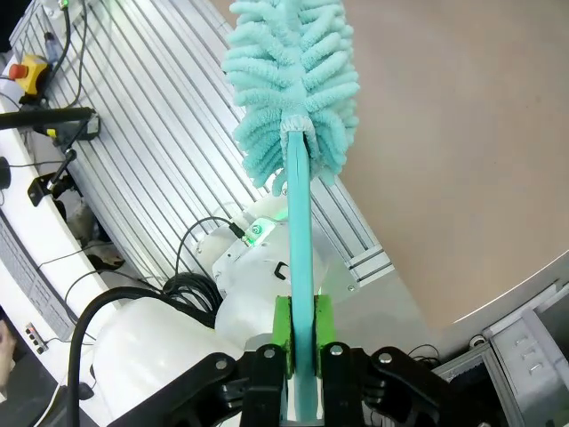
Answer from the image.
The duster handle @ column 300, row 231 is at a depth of 12.6 centimeters.
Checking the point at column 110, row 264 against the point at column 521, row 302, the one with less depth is the point at column 110, row 264.
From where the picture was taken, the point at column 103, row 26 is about 51.4 centimeters away.
